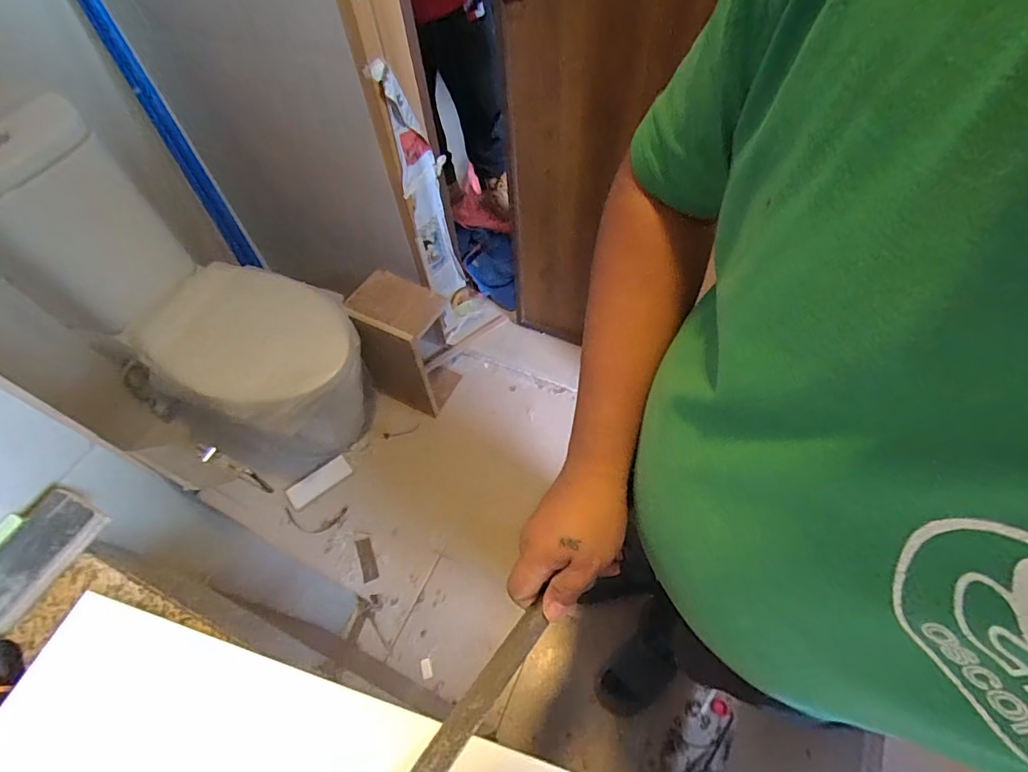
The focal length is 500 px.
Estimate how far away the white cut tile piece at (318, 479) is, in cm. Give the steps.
Opposite edges: (288, 502), (348, 462)
Physical size ≈ 20.7 cm
Apparent size = √((348 − 288)² + (502 − 462)²) = 72 px
Distance = focal length × physical size ÷ apparent size = 500 × 20.7 ÷ 72 = 143.8 cm
